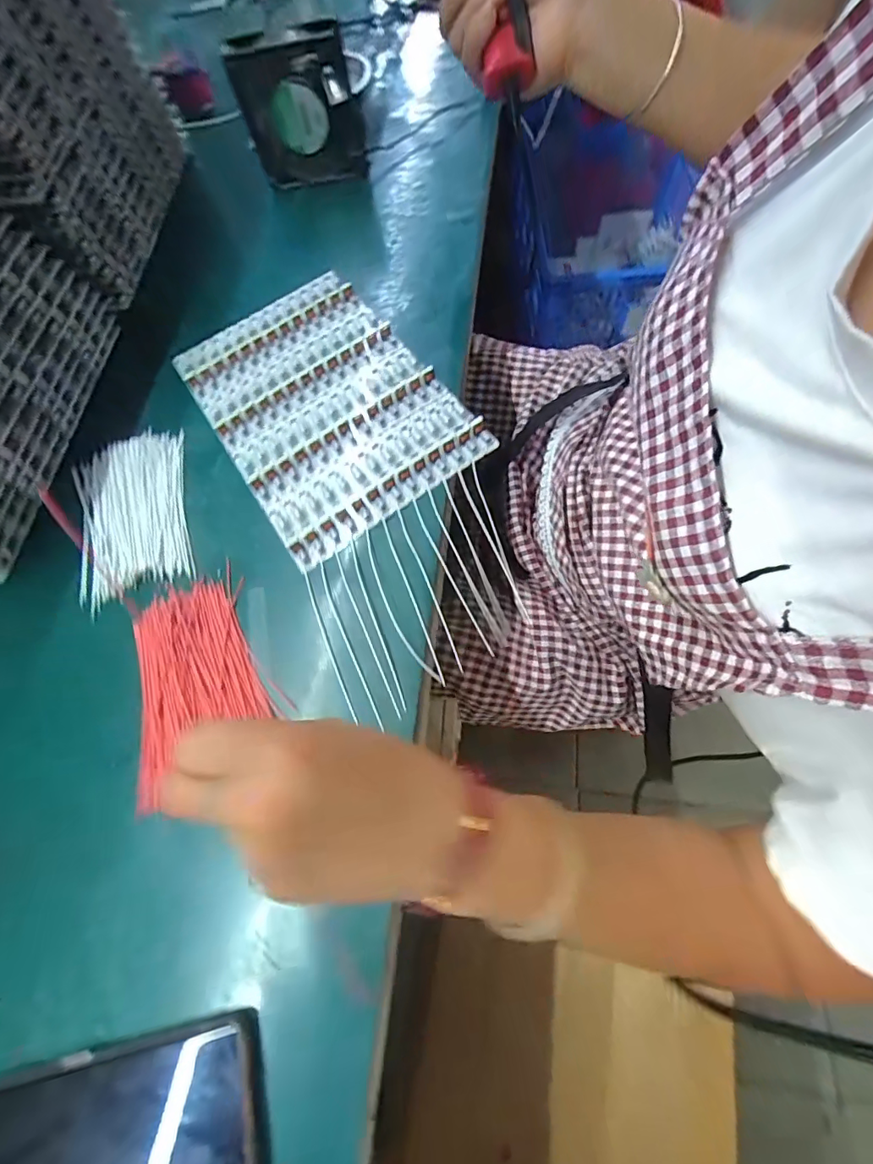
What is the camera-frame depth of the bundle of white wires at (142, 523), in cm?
41.8
